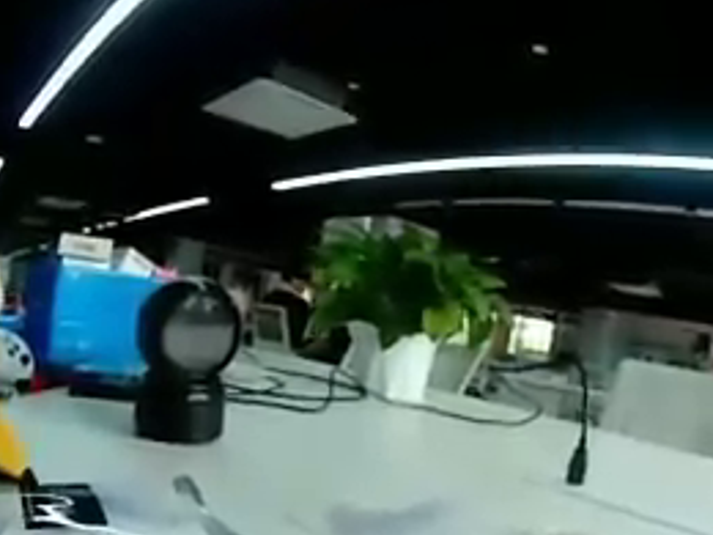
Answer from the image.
Input: what is distance of the spot at <72, 144> to the camera
Output: 5.54 meters
Input: what is distance of the spot at <585, 144> to the camera
Output: 4.00 meters
Input: what is distance of the spot at <686, 122> to the camera
Output: 3.28 meters
Input: what is distance of the spot at <215, 116> to the camera
Output: 4.77 meters
Input: what is distance of the spot at <61, 119> to the camera
Output: 5.10 meters
